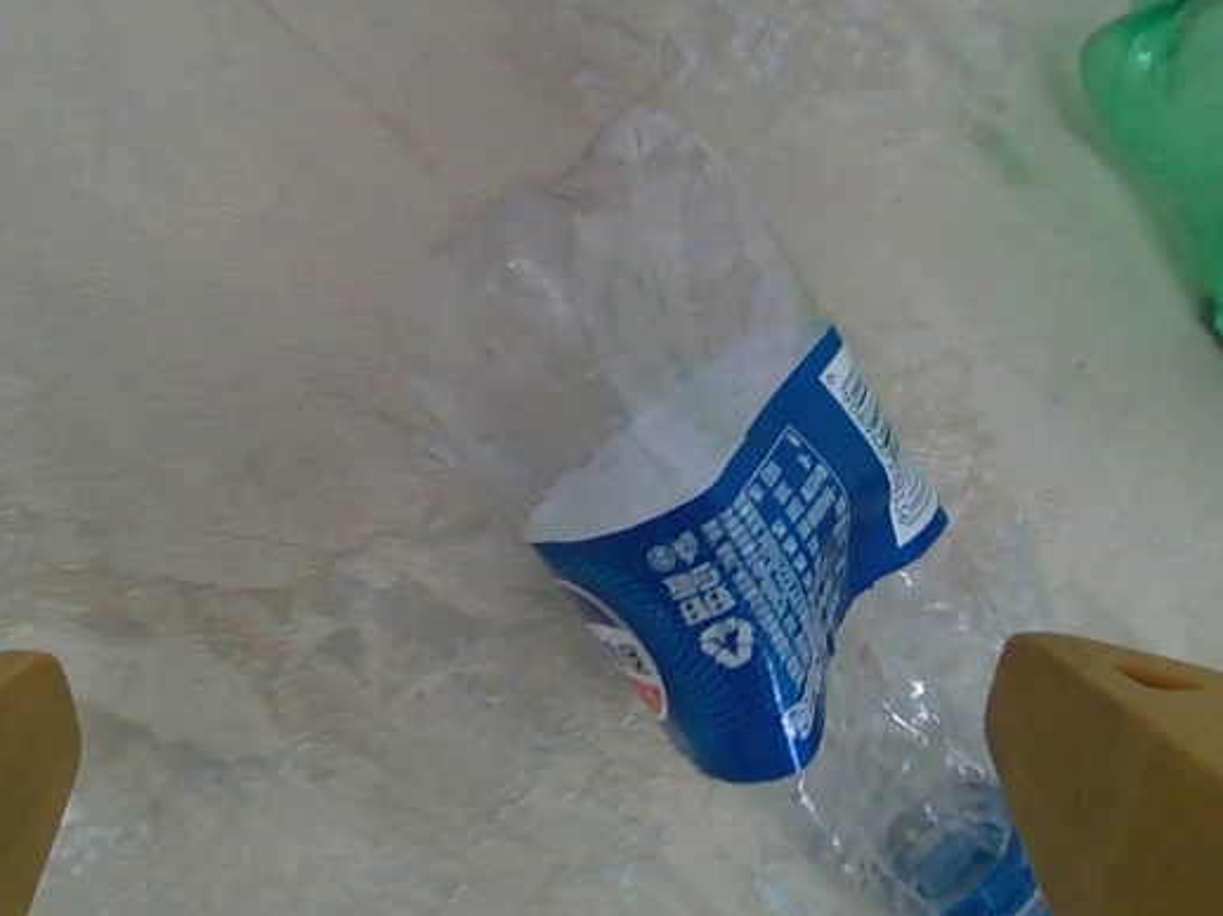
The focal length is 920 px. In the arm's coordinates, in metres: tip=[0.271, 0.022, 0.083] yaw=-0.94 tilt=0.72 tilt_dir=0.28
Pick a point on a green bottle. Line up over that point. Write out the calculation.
Green bottle: at (1181, 72)
Going straight down, the gripper lands at: (409, 627)
Error right in the image ≈ 0.136 m
Error up in the image ≈ 0.101 m
Image right, in the arm's axes = (cos(yaw), sin(yaw)) = (cos(-0.94), sin(-0.94)) = (0.590, -0.808)
Image up, in the arm's axes = (-sin(yaw), cos(yaw)) = (0.808, 0.590)
Move = error right * image right + error up * image up = 0.136 * (0.590, -0.808) + 0.101 * (0.808, 0.590) = (0.162, -0.050) m
Target = tip + move = (0.271, 0.022) + (0.162, -0.050) = (0.433, -0.028) m
Length of the move = sqrt(0.162^2 + (-0.050)^2) = 0.170 m
Lined up before the move (within 0.02 m)? 0.170 >= 0.02, so no
